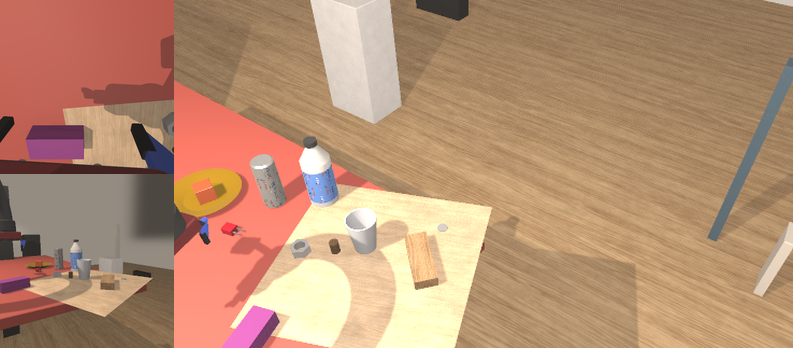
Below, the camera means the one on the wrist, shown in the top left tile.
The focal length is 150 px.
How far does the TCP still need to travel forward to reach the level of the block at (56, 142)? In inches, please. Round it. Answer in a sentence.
Depth-wise, along the approach, the block at (56, 142) lies in front of the fingers by 4 in.

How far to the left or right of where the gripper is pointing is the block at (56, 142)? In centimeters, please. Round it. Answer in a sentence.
The lateral offset of the block at (56, 142) from the gripper fingertips is 4 cm to the left.

